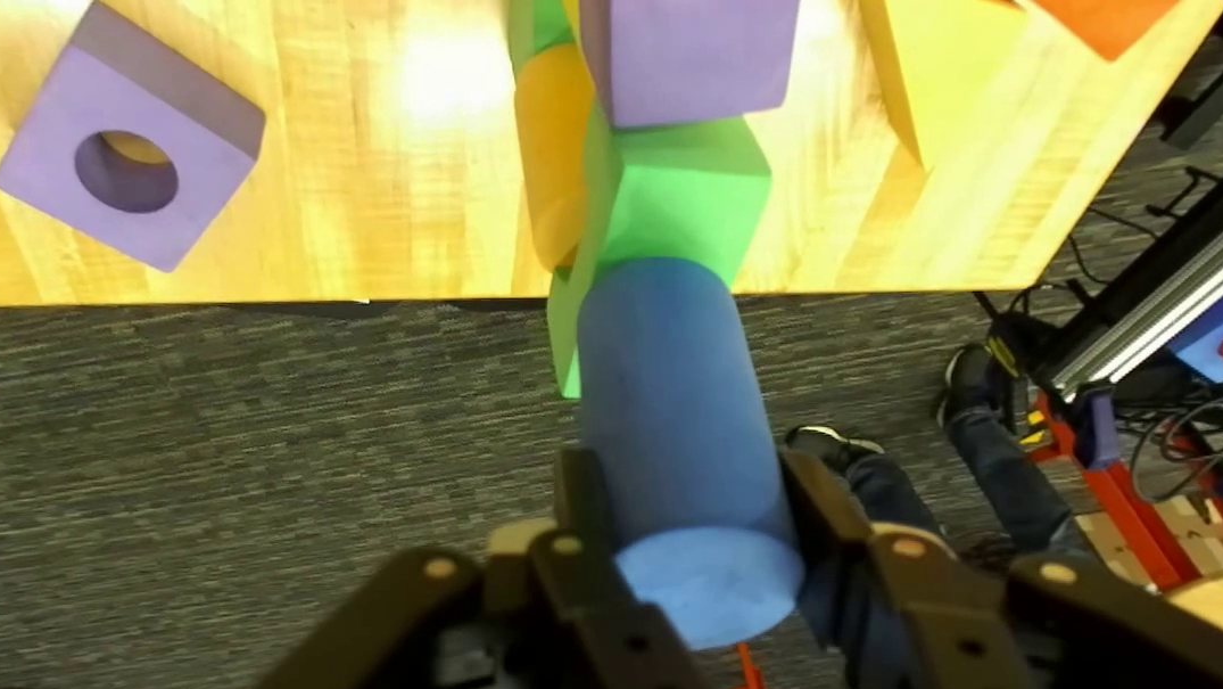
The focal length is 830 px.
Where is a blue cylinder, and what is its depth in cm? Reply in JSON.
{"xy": [675, 419], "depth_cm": 15.8}
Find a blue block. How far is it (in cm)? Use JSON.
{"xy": [1190, 351], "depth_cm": 69.6}
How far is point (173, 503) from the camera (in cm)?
242.4
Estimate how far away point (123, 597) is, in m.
2.777
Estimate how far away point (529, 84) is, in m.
0.269
